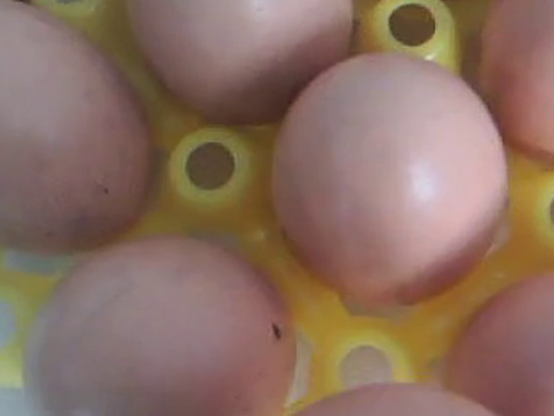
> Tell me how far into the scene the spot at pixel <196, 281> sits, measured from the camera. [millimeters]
139
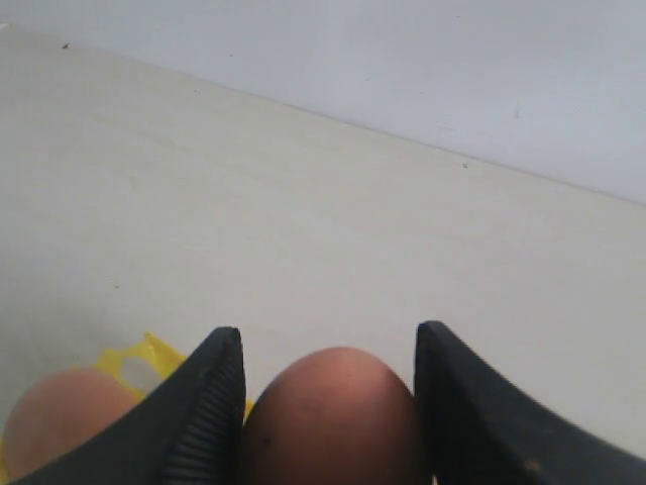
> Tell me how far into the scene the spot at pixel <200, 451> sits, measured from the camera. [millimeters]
84
